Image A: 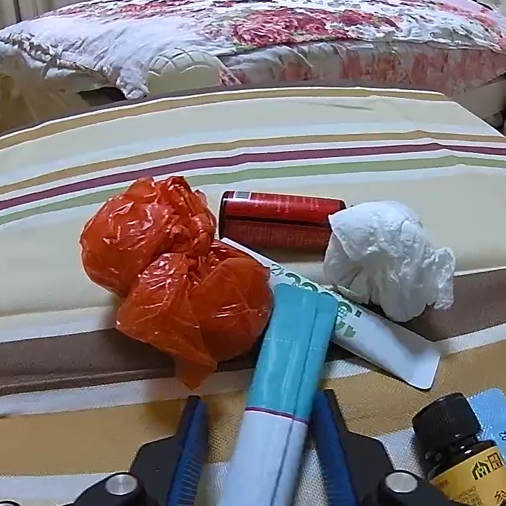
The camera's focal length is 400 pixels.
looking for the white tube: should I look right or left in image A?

right

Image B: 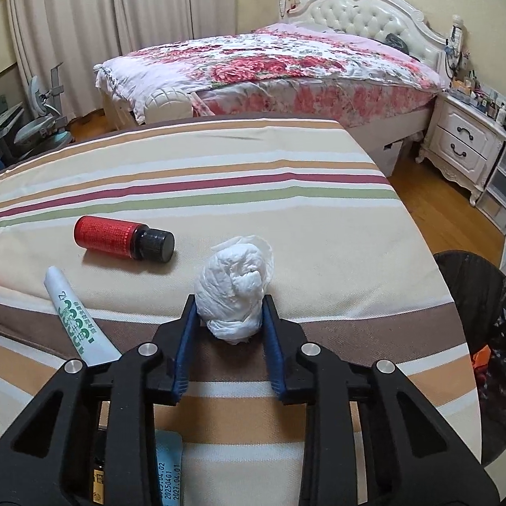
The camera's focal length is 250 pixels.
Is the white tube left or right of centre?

left

